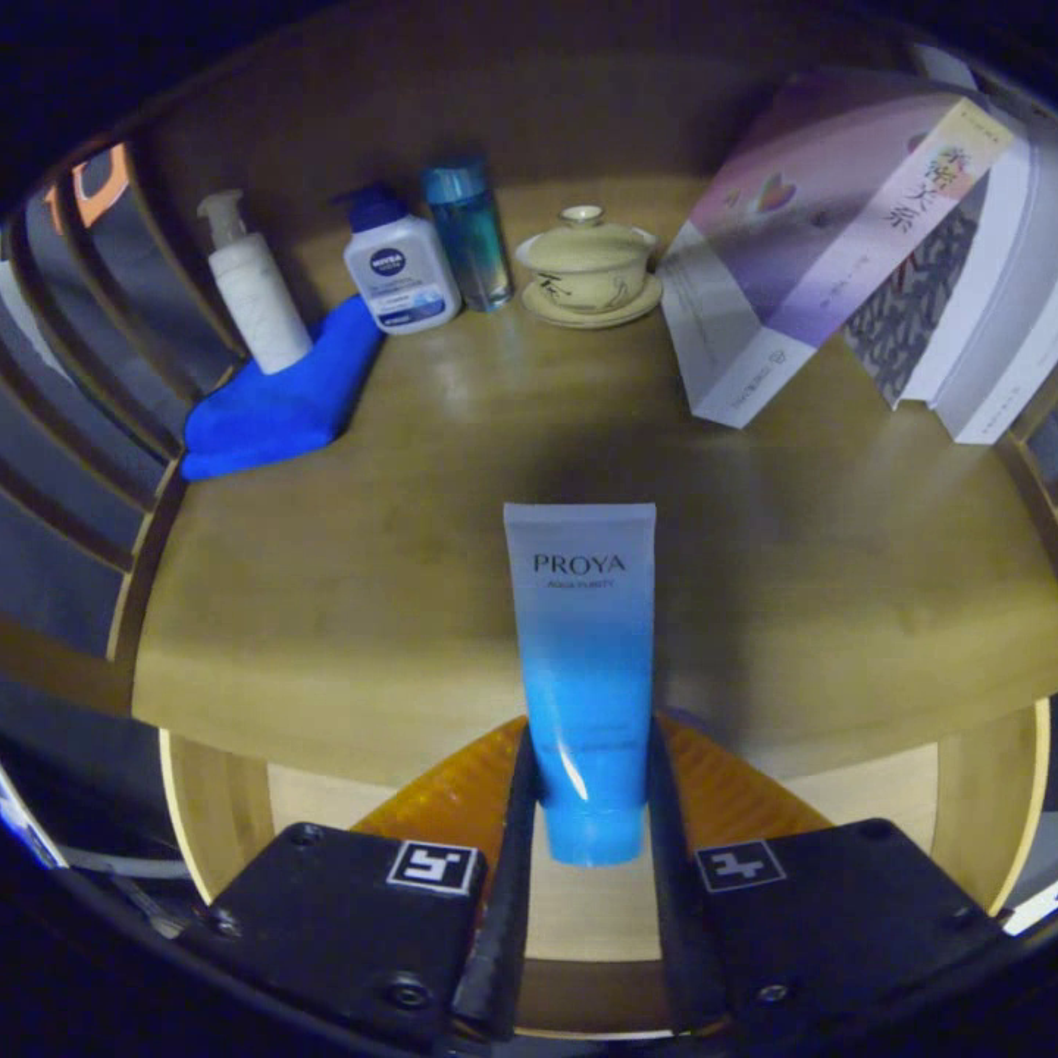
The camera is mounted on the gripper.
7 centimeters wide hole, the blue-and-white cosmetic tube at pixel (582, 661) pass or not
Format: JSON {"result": true}
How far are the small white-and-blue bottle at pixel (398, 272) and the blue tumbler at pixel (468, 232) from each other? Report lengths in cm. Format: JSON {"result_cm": 5.2}
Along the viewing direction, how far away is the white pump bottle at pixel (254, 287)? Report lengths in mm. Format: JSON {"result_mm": 205}
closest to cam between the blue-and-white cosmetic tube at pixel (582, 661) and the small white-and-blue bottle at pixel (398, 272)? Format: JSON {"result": "blue-and-white cosmetic tube"}
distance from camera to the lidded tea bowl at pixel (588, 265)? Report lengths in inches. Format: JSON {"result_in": 8.3}
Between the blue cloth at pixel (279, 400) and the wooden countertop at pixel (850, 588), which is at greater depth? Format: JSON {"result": "blue cloth"}
